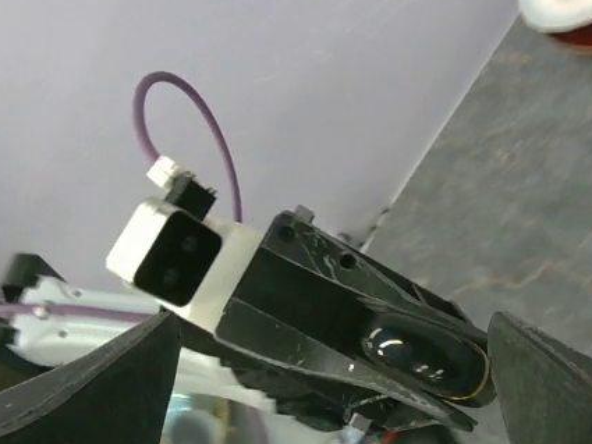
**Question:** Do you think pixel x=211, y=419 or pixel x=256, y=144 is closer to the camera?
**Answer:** pixel x=256, y=144

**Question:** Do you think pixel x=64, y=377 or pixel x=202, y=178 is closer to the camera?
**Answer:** pixel x=64, y=377

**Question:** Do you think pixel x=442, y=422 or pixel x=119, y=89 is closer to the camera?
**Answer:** pixel x=442, y=422

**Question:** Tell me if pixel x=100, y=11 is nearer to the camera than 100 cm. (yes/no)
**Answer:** yes

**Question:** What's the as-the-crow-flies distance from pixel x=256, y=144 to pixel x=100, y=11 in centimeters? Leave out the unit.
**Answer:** 23.4

